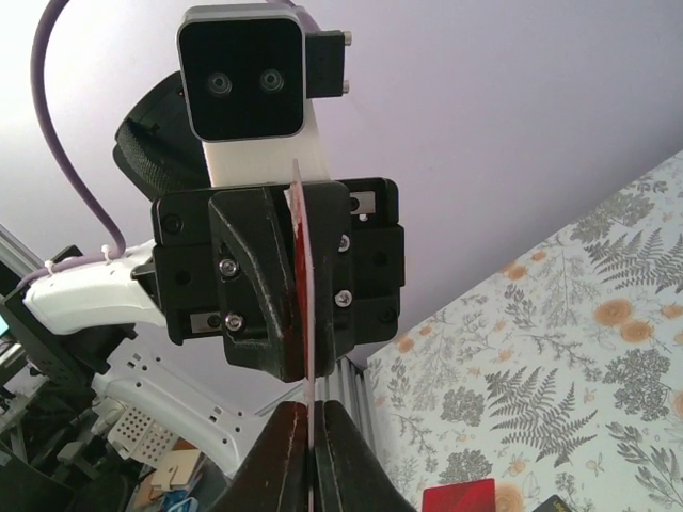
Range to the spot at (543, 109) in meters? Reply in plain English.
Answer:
0.687 meters from the camera.
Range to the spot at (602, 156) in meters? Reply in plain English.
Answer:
0.719 meters from the camera.
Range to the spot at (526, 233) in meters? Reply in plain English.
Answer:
0.758 meters from the camera.
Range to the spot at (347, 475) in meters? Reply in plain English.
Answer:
0.062 meters from the camera.
